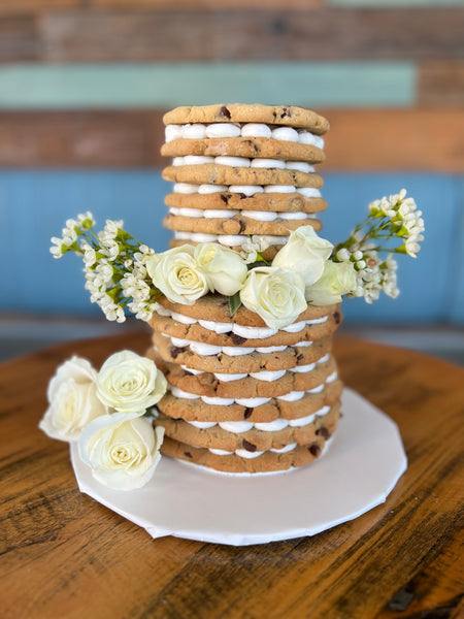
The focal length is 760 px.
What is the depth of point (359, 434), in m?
0.722
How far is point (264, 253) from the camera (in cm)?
63.4
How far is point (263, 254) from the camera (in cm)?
63.4
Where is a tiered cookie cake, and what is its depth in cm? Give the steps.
Location: (237, 352)
Endpoints: (240, 104), (246, 469)
Size in pixels = sqrt((246 - 240)**2 + (469 - 104)**2) = 365 px
Physical size ~ 30.8 cm
Distance = focal length * physical size / size in pixels = 760 * 30.8 / 365 = 64.1 cm
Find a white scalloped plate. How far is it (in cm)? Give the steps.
Location: (266, 496)
Endpoints: (80, 490), (405, 462)
Size in pixels = sqrt((405 - 80)**2 + (490 - 462)**2) = 326 px
Physical size ~ 26.8 cm
Distance = focal length * physical size / size in pixels = 760 * 26.8 / 326 = 62.5 cm
